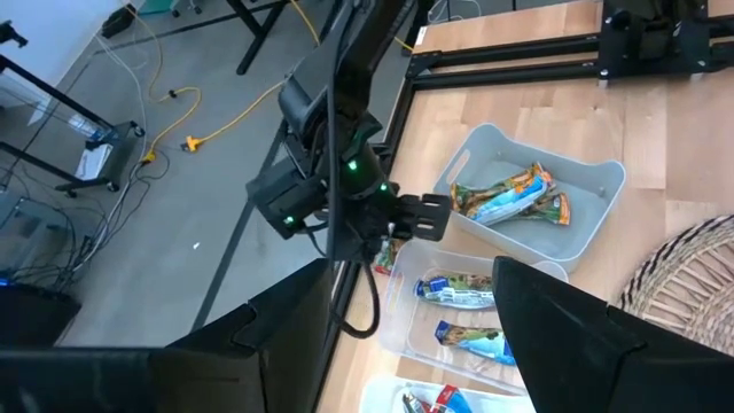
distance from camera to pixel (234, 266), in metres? 1.840 m.
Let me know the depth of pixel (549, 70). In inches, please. 23.1 in.
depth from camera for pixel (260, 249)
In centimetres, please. 182.0 cm.
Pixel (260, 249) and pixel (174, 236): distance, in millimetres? 688 mm.
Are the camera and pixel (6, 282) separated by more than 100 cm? Yes.
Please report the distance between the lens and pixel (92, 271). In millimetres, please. 2351 mm.
